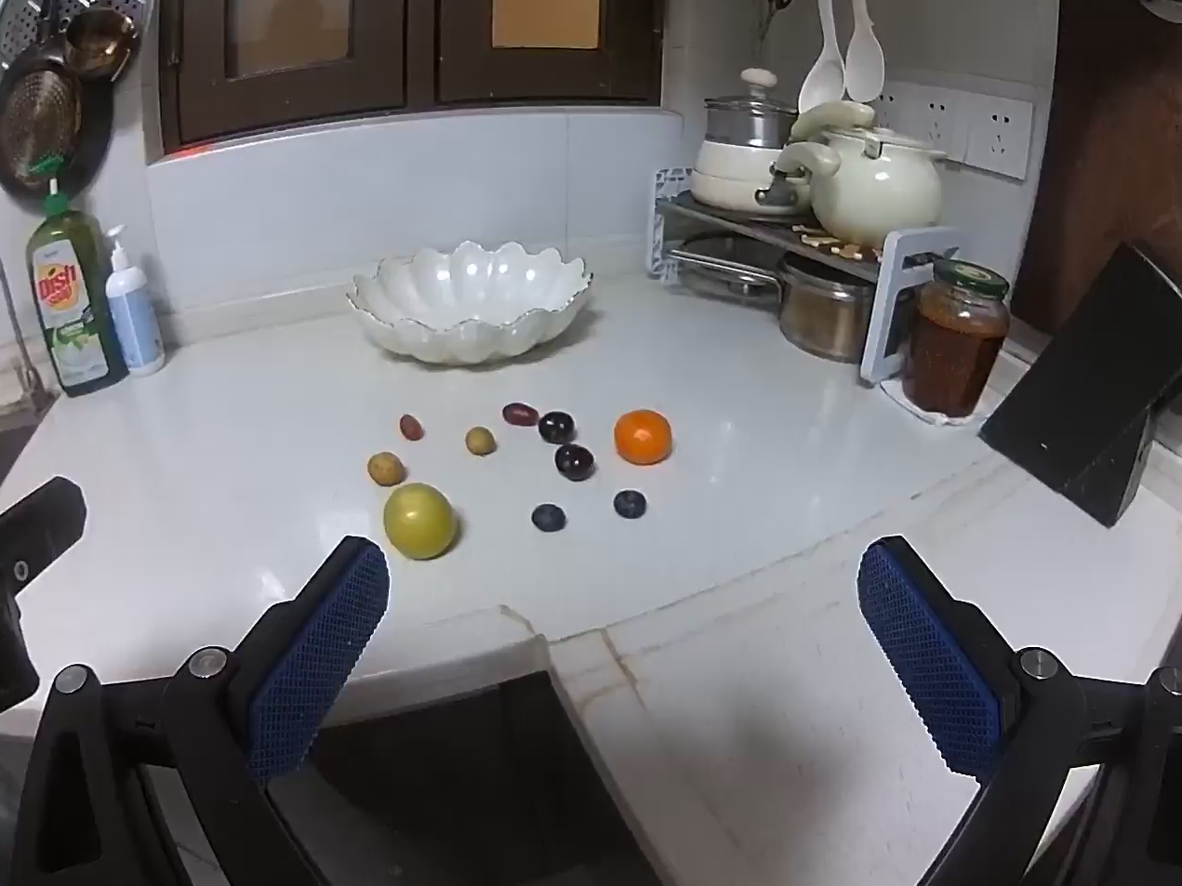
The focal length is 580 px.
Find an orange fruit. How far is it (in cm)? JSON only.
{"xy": [644, 436], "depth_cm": 43.3}
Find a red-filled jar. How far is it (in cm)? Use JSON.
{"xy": [959, 336], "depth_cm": 47.4}
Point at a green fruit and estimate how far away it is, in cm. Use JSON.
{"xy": [417, 511], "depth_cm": 32.9}
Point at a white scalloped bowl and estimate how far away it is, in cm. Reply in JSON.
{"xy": [463, 306], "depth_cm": 70.9}
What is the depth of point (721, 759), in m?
0.227
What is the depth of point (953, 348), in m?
0.481
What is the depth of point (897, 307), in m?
0.524
